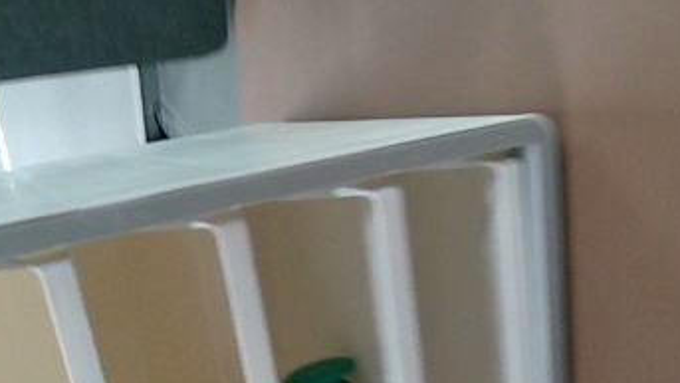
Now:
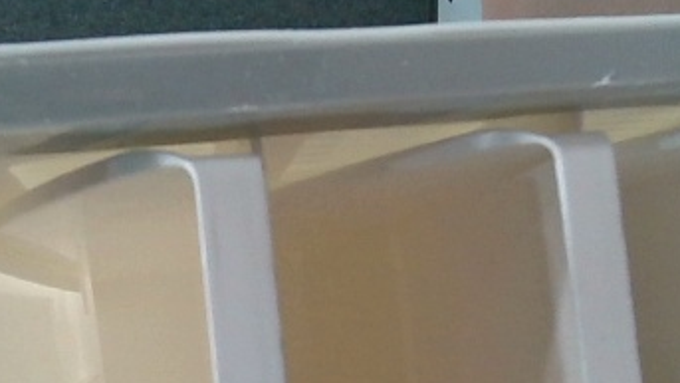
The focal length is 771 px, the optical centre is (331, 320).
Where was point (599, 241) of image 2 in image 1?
[241, 273]
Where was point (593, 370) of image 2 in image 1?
[242, 332]
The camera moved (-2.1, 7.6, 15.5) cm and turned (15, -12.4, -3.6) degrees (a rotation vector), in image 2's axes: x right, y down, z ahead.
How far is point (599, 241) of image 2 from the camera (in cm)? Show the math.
In image 1: (241, 273)
Lens distortion: small
With the camera's turn undone = (241, 273) rotated by (-15, 12.4, 3.6) degrees = (406, 477)
Disparity in y = 477 − 241 = 236 px
Pixels from centre = 477 − 320 = 157 px
Depth = (focal length × move down − pixels from centre × move ahead) / disparity = (771 × 7.6 − 157 × 15.5) / 236 = (5859.6 − 2433.5) / 236 = 3426.1 / 236 = 14.5 cm
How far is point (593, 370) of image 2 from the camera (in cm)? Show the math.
In image 1: (242, 332)
Lens distortion: small
With the camera's turn undone = (242, 332) rotated by (-15, 12.4, 3.6) degrees = (403, 539)
Disparity in x = 403 − 593 = -190 px
Pixels from centre = 403 − 331 = 72 px
Depth = (focal length × move right − pixels from centre × move ahead) / disparity = (771 × (-2.1) − 72 × 15.5) / (-190) = (-1619.1 − 1116) / (-190) = -2735.1 / (-190) = 14.4 cm
